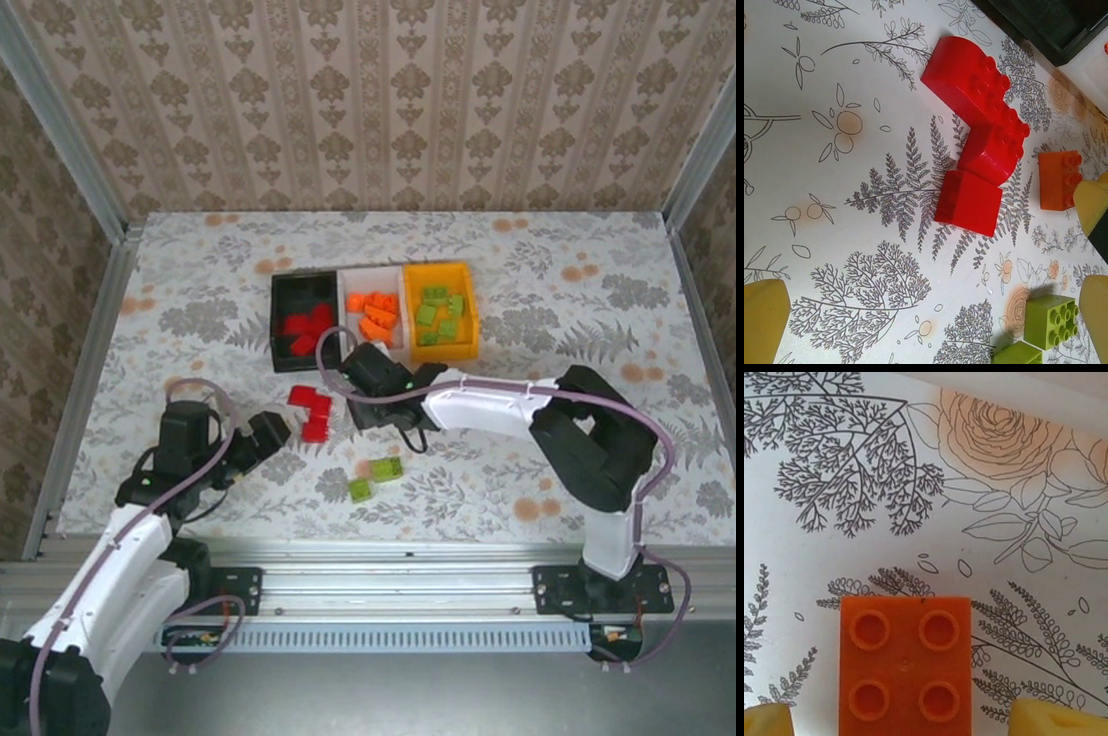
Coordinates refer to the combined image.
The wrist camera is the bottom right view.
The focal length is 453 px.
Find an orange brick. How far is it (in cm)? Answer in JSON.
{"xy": [905, 696], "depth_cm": 10.3}
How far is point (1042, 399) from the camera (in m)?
0.100
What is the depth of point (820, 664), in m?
0.128
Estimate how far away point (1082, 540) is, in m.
0.128
